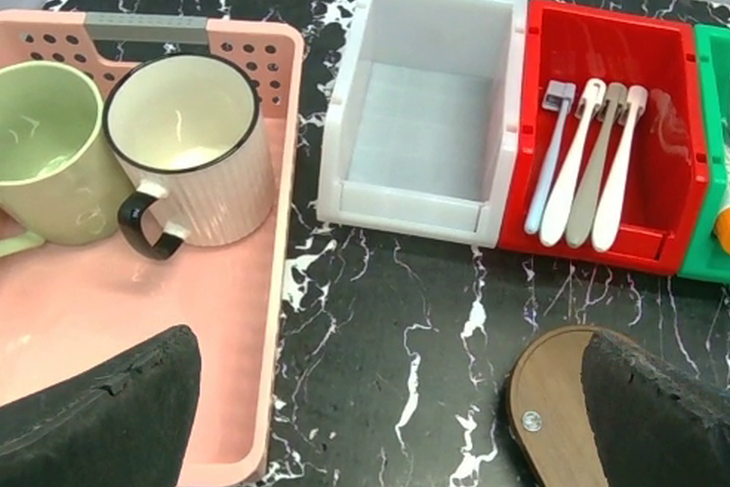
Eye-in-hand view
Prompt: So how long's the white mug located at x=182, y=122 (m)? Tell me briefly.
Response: Approximately 0.116 m.

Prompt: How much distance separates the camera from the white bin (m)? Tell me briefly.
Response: Its depth is about 0.494 m.

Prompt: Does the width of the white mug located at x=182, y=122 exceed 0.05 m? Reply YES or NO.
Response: YES.

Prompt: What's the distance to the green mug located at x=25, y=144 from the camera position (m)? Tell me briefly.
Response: The green mug located at x=25, y=144 sits about 0.403 m away.

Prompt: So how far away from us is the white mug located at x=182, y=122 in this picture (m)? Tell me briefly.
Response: 0.396 m.

